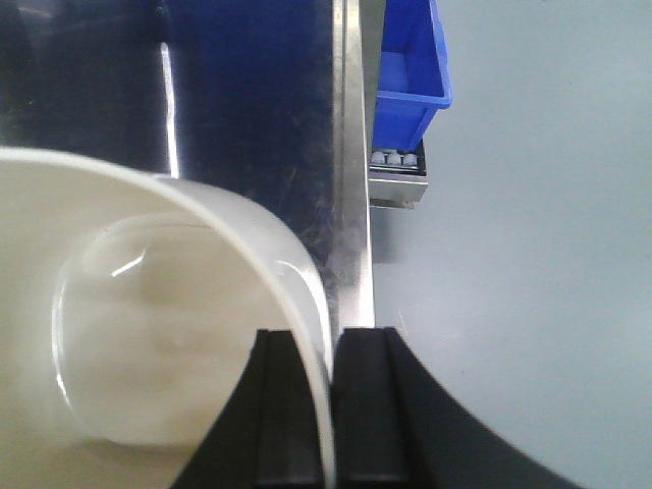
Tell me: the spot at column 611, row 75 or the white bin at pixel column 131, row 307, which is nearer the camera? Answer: the white bin at pixel column 131, row 307
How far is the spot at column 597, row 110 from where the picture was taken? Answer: 136.7 cm
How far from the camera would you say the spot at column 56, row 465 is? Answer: 15.2 cm
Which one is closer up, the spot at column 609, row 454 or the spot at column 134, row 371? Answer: the spot at column 134, row 371
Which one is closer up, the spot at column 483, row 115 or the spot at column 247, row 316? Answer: the spot at column 247, row 316
